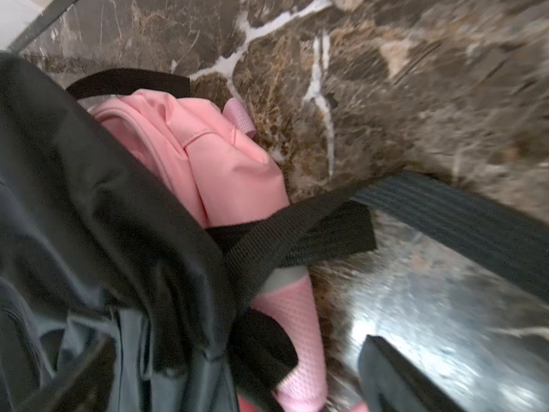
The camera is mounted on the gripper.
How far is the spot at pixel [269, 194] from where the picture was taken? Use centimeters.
15.6 centimeters
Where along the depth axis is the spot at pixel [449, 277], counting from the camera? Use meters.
0.145 meters
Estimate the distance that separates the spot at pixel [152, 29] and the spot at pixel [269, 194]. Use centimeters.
17.5 centimeters
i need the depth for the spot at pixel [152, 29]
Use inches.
8.4 inches
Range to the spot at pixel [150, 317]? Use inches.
4.4 inches
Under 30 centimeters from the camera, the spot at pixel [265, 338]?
yes
